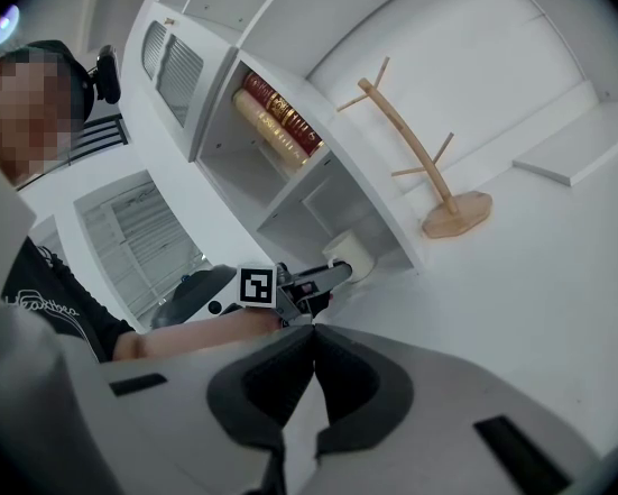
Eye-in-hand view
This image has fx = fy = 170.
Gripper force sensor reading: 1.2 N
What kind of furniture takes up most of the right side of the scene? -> It is a white cabinet or shelving unit with a smooth white surface.
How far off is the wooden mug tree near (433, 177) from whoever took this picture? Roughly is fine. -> around 259 mm
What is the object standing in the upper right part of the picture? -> A wooden stand with pegs
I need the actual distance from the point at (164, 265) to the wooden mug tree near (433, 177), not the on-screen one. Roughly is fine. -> around 4713 mm
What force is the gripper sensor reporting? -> The gripper force sensor reports 1.2 N.
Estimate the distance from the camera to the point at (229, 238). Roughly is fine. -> around 917 mm
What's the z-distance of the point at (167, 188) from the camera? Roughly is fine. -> around 1044 mm
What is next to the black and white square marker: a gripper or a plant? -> A gripper
